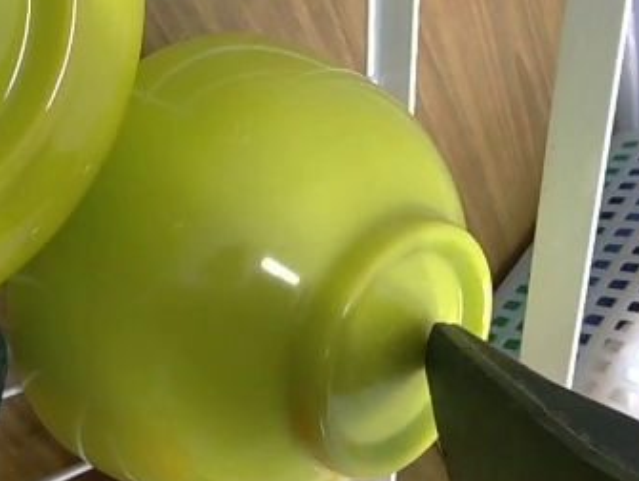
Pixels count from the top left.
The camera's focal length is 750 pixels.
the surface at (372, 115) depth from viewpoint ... 0.148 metres
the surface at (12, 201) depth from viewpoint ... 0.095 metres
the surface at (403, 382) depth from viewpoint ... 0.148 metres
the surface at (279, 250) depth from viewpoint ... 0.133 metres
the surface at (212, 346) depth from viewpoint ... 0.134 metres
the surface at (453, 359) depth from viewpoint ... 0.134 metres
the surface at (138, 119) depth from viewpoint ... 0.137 metres
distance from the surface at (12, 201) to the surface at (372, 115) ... 0.075 metres
